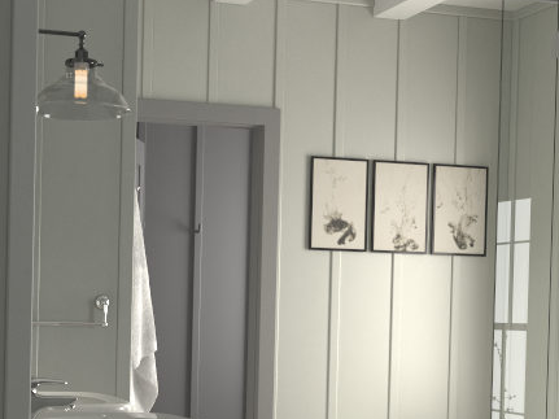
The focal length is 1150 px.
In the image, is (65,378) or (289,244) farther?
(289,244)

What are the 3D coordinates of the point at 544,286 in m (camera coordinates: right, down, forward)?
(0.86, 0.26, 3.94)

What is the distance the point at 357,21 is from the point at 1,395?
13.0ft

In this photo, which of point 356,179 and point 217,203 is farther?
point 217,203

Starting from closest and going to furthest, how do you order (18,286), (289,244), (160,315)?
(18,286)
(289,244)
(160,315)

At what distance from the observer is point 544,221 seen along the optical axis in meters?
3.97

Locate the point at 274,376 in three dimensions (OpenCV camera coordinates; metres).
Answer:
(-0.02, 0.82, 5.64)

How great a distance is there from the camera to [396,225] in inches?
234

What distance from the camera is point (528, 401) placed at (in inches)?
156

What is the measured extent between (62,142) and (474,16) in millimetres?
2736

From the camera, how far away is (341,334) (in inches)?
229

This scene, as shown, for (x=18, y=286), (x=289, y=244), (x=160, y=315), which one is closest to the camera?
(x=18, y=286)

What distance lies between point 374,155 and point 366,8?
2.39ft

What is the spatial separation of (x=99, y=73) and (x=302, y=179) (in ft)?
5.51

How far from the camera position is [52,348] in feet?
13.7

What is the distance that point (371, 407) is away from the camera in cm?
585

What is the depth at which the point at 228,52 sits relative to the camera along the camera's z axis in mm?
5679

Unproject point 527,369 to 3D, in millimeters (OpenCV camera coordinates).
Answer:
(821, 540, 3986)

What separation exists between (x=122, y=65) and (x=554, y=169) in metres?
1.59

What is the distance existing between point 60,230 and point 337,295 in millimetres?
1947

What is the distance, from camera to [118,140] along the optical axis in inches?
172

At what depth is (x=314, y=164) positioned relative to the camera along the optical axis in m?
5.80
